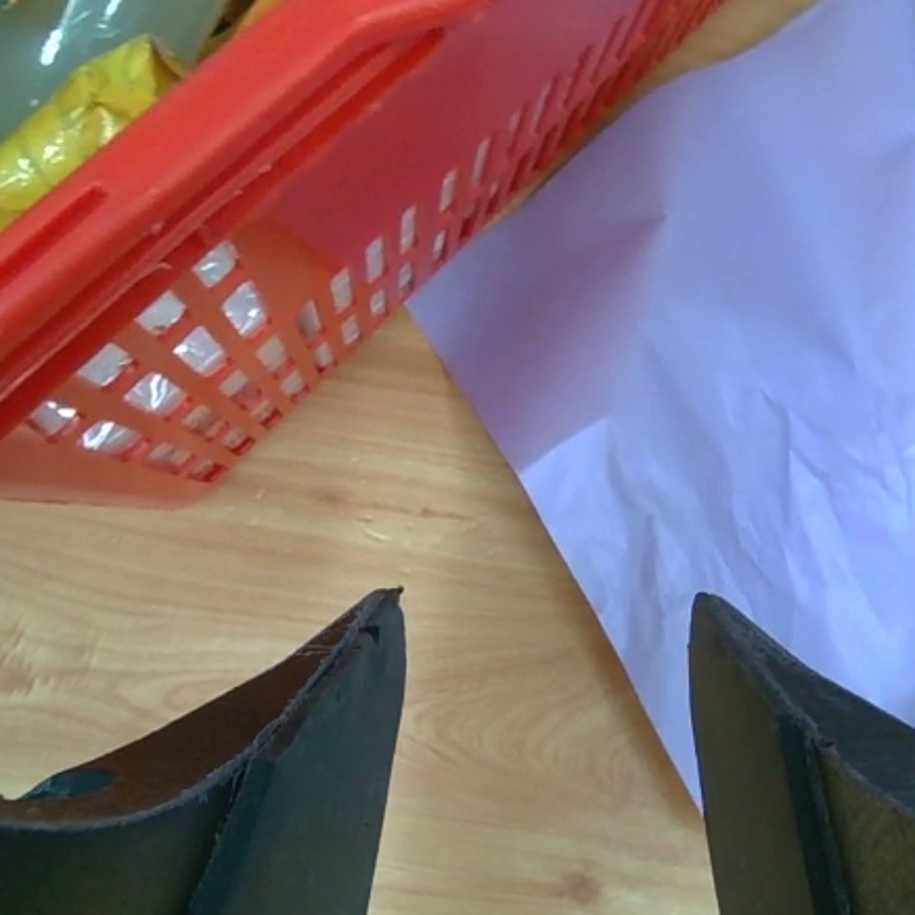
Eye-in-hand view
<question>Give the along-axis distance from the fingertip plane to the lilac paper at <811, 430>. Reply in plain English.</question>
<answer>Projected onto the approach axis, the distance from the fingertips to the lilac paper at <811, 430> comes to 7.2 inches.</answer>
<question>Where is the lilac paper at <811, 430> left-right relative to the gripper fingers, and how far? Reply in plain English.</question>
<answer>Compared with the fingertips, the lilac paper at <811, 430> sits off to the side by 4.3 inches to the right.</answer>
